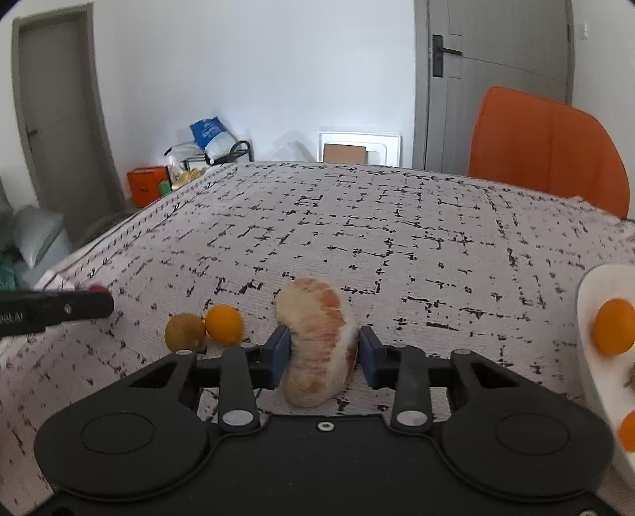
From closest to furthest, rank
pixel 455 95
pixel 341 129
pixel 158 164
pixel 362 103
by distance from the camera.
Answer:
pixel 455 95 → pixel 362 103 → pixel 341 129 → pixel 158 164

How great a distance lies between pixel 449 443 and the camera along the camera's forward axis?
0.05 m

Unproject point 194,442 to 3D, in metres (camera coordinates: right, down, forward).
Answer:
(-0.025, 0.035, 0.045)

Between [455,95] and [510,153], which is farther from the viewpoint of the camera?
[455,95]

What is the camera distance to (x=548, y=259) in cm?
22.2

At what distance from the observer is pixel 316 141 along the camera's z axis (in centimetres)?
166.2

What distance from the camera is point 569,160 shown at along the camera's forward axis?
507mm

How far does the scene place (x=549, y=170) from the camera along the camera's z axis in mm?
539

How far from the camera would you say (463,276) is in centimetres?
21.1

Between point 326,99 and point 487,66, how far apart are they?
91.9 cm

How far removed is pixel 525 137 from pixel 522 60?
1054 mm

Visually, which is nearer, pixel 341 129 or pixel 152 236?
pixel 152 236

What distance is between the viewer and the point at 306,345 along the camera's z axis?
5.90 inches

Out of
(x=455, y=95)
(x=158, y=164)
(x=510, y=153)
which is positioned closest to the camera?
(x=510, y=153)

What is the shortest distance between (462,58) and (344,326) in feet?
5.23

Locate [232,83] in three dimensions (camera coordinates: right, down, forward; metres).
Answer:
(-0.601, -1.140, 1.574)

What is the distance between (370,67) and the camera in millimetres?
1313

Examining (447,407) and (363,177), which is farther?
(363,177)

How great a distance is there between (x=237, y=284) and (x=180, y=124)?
217.8cm

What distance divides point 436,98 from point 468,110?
180 mm

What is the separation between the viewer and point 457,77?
46.92 inches

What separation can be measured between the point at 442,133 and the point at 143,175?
2.19 metres

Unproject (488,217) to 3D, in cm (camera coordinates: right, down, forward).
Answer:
(17.6, -4.9, 28.6)
